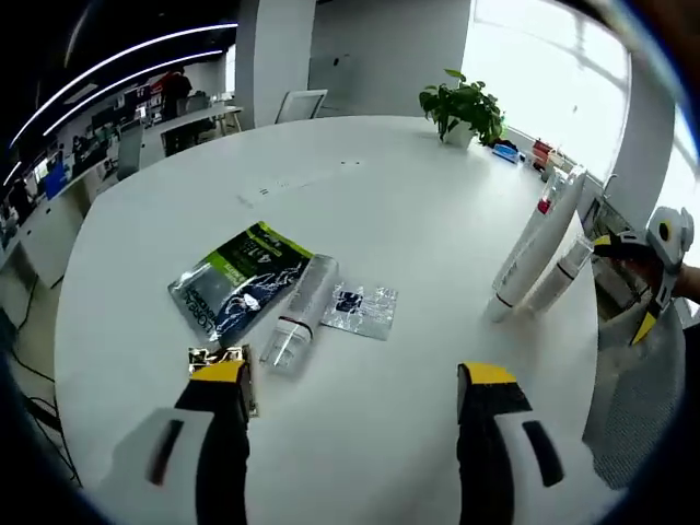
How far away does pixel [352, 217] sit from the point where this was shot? 33.5 cm
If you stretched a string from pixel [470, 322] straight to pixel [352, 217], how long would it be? 21.6 cm
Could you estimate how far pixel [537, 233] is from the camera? 14.9 cm
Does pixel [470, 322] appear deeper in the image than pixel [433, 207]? No
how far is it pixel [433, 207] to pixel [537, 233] 24.7 cm
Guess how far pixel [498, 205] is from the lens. 44.2 cm
